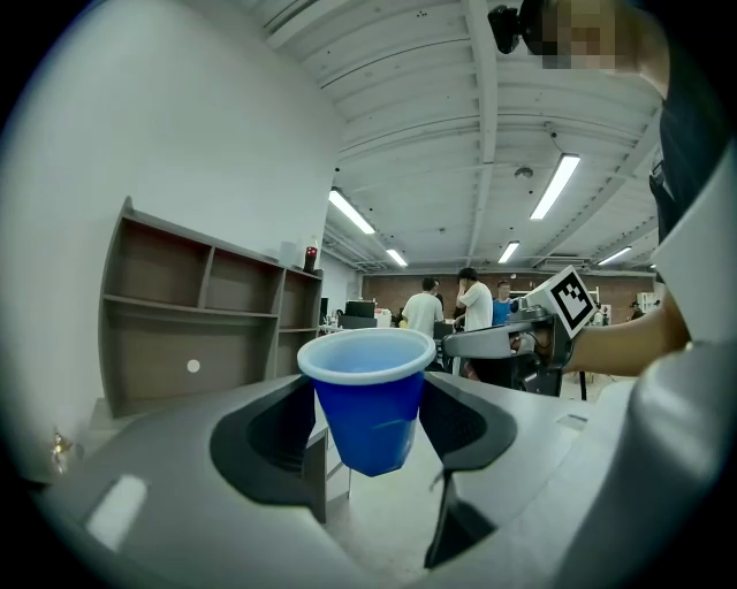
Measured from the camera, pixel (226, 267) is 0.6 meters away.
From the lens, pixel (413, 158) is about 1.8 meters away.
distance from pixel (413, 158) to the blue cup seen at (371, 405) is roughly 2.5 meters
